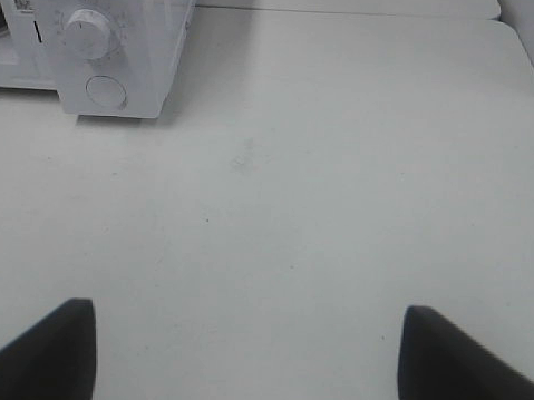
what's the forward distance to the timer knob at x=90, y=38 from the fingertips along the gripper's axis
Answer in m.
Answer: roughly 0.368 metres
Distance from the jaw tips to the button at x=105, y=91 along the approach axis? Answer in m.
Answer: roughly 0.412 metres
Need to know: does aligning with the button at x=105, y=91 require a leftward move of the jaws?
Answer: yes
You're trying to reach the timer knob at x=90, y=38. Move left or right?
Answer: left
